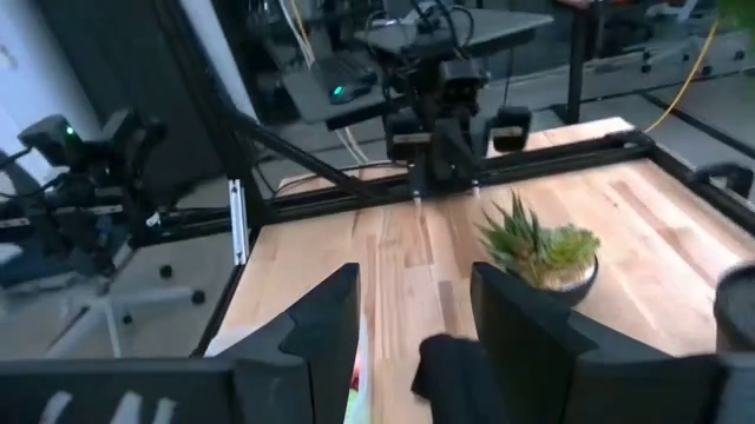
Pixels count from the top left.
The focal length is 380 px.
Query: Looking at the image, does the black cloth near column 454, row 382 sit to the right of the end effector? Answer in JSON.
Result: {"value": true}
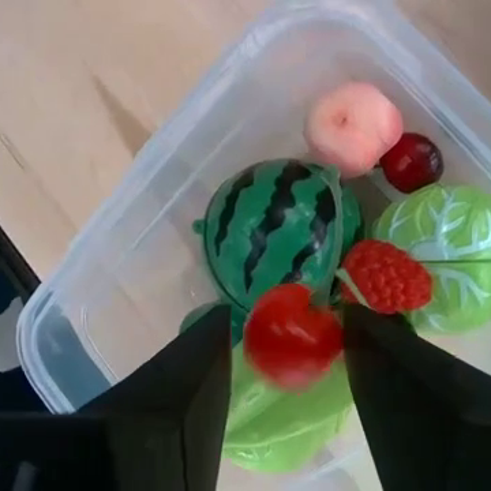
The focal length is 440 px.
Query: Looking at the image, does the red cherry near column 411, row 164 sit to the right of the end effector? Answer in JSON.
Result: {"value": true}
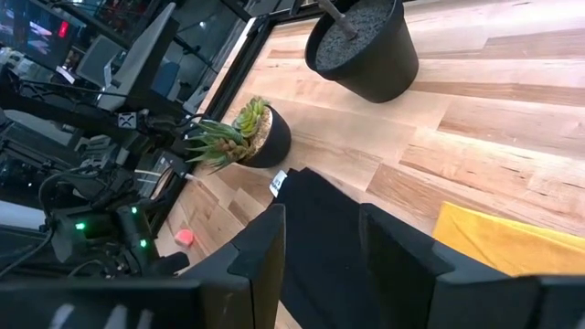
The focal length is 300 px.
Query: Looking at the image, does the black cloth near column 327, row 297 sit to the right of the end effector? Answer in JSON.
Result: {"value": true}
